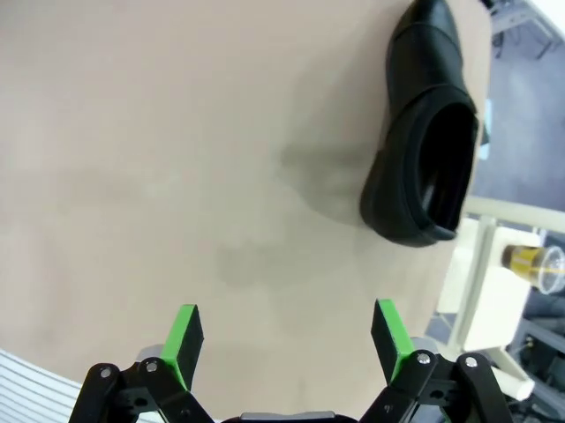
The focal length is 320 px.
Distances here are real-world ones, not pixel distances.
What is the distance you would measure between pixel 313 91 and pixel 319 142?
0.161ft

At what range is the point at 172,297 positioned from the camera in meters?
0.29

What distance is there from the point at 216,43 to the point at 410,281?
12.30 inches

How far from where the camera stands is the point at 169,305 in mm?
288

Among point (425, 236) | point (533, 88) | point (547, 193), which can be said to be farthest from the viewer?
point (547, 193)

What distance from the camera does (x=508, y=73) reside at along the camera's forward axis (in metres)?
1.25

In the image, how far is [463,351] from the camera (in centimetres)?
63.5

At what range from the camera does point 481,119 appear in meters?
0.32

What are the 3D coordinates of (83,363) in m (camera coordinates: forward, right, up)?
(0.280, -0.222, -0.161)

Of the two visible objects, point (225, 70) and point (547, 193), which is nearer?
point (225, 70)

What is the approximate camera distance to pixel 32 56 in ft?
0.74

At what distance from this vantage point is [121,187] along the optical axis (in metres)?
0.27

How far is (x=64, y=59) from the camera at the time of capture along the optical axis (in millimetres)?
234

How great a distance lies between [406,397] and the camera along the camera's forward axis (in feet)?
0.25

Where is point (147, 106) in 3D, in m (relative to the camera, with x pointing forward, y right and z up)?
(0.258, -0.122, 0.101)

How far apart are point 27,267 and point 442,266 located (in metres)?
0.46

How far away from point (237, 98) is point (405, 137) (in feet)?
0.49

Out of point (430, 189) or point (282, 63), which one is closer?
point (430, 189)

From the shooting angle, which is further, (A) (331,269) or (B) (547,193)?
(B) (547,193)

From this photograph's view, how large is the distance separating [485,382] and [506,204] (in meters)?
0.68

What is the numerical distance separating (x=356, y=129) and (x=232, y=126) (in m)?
0.12

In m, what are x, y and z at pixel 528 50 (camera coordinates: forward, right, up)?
(1.267, 1.409, 0.966)

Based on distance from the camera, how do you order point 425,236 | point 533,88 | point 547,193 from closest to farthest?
1. point 425,236
2. point 533,88
3. point 547,193
